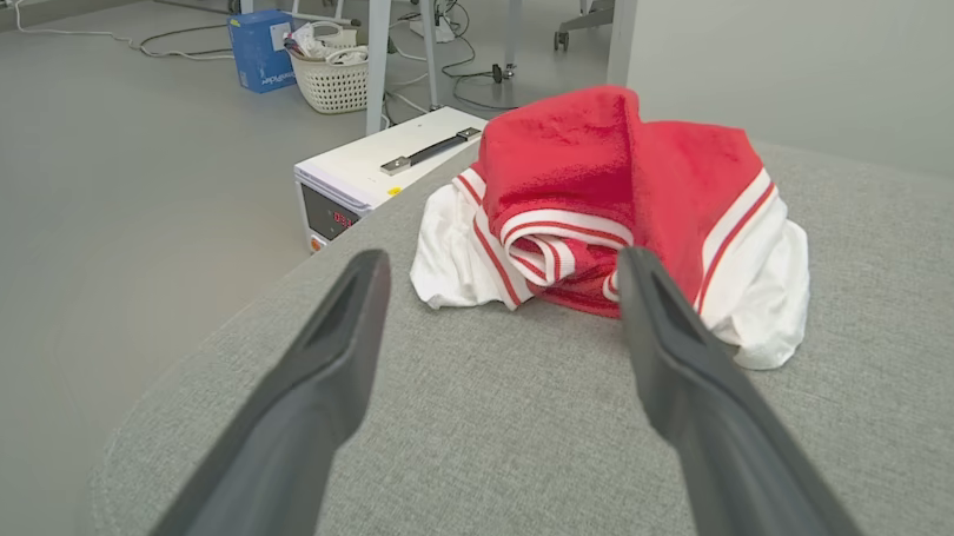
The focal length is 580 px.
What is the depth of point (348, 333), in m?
0.08
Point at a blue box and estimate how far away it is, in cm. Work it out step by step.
Pixel: (258, 28)
Edges: (258, 11), (271, 90)
Size in the image = √((271 − 258)² + (90 − 11)²) = 80 px
Physical size ≈ 21.2 cm
Distance from the camera = focal length × physical size ÷ size in the image = 580 × 21.2 ÷ 80 = 153.7 cm
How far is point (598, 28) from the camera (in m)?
2.17
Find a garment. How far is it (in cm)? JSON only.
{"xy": [588, 182], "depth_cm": 29.6}
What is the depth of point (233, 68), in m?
1.87
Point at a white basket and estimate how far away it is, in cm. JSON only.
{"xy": [331, 81], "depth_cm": 144.5}
